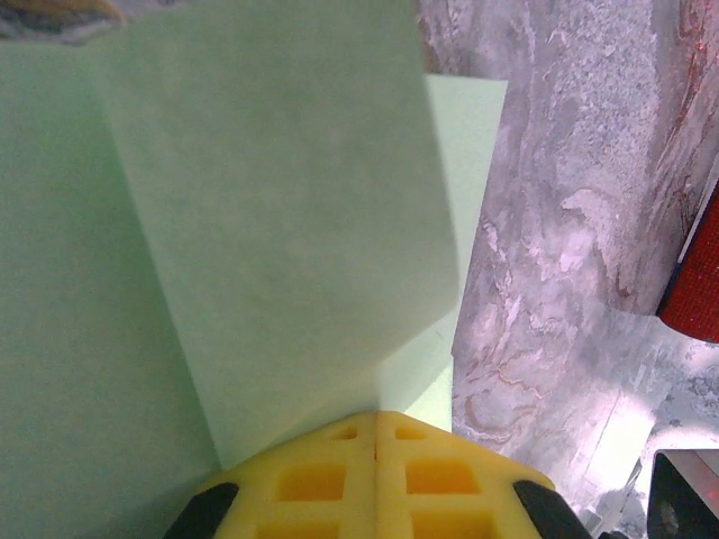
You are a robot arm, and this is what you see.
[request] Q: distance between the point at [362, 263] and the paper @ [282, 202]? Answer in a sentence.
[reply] The segment joining the point at [362, 263] and the paper @ [282, 202] has a length of 1.9 cm.
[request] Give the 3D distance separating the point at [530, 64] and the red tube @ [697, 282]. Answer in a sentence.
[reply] As the crow flies, the point at [530, 64] to the red tube @ [697, 282] is 23.4 cm.
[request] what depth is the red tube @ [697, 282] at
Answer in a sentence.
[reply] The camera is separated from the red tube @ [697, 282] by 25.3 cm.
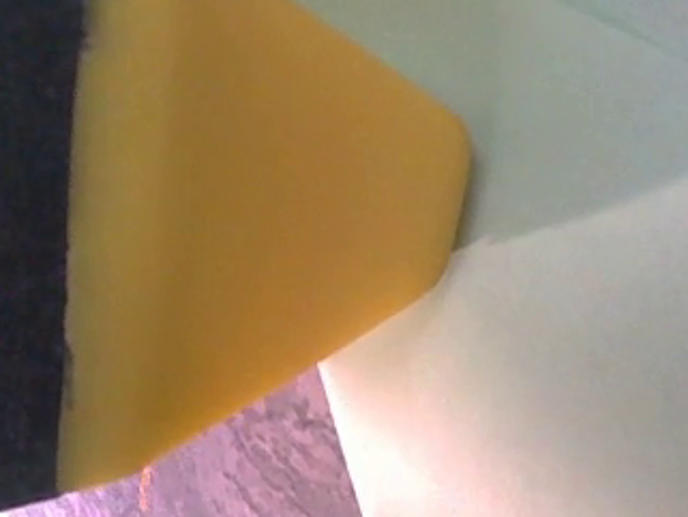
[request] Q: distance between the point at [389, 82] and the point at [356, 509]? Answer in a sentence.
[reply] The segment joining the point at [389, 82] and the point at [356, 509] has a length of 4.8 cm.
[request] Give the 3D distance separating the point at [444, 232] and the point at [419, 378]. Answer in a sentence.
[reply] As the crow flies, the point at [444, 232] to the point at [419, 378] is 1.7 cm.
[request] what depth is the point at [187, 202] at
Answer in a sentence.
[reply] The camera is separated from the point at [187, 202] by 5.0 cm.
